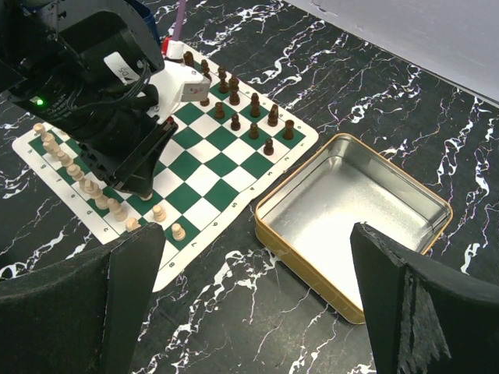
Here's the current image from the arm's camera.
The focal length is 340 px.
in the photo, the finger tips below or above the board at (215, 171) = below
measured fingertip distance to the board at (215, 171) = 0.351 metres
